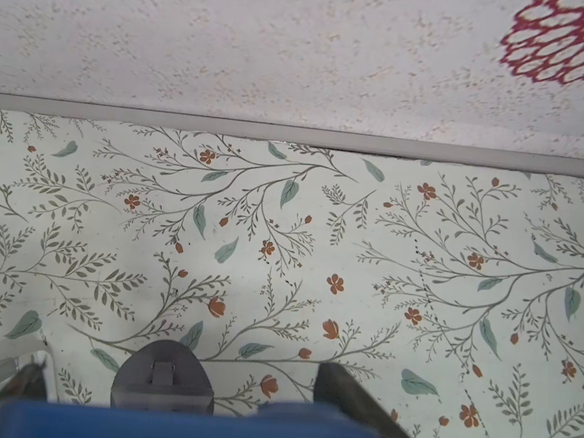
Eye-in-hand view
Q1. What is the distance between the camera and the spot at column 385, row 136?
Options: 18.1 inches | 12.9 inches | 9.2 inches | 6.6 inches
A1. 18.1 inches

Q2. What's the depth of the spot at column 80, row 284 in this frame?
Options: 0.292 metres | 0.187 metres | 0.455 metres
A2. 0.292 metres

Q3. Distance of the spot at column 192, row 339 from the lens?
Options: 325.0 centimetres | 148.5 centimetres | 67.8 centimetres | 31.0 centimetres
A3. 31.0 centimetres

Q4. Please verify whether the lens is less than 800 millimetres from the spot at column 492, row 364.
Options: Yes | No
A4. Yes

